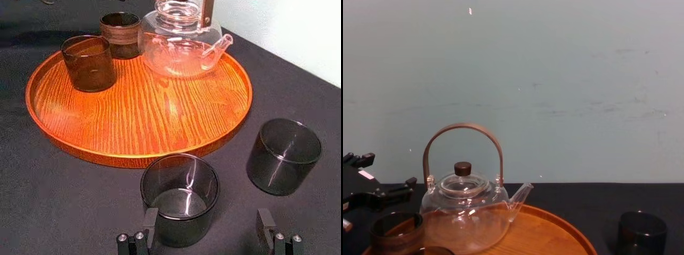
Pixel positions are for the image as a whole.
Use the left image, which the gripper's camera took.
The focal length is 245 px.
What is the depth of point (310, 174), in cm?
29.2
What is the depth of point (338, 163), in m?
0.309
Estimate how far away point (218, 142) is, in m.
0.301
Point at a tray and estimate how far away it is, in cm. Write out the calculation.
Position in the image: (135, 121)
Opposite edges: (27, 109), (249, 111)
Size in the image = sqrt((249 - 27)^2 + (111 - 109)^2) = 222 px
Physical size ≈ 28.6 cm
Distance from the camera = focal length * physical size / size in the image = 245 * 28.6 / 222 = 31.6 cm
